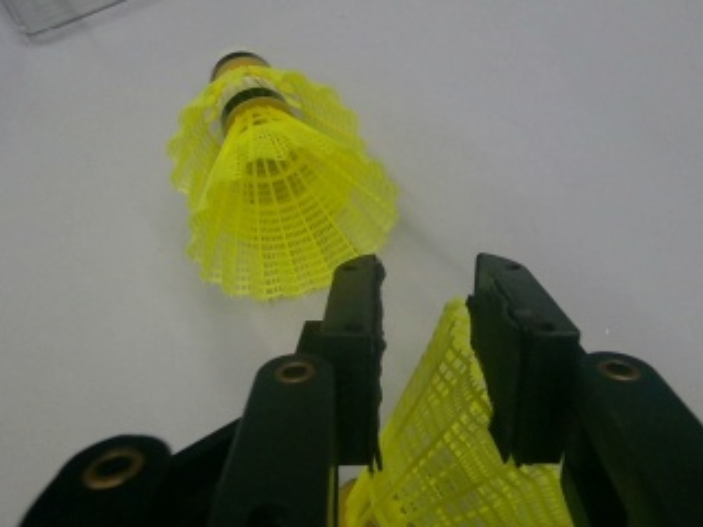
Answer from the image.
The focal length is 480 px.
1. The yellow shuttlecock near (280, 207) is how far from the camera in centimetres? Just the number.
17.9
2. Depth-wise, the spot at (335, 350) or the spot at (82, 176): which comes first?
spot at (335, 350)
3. Could you check which is nearer to the camera, the spot at (20, 161) or the spot at (565, 264)?
spot at (565, 264)
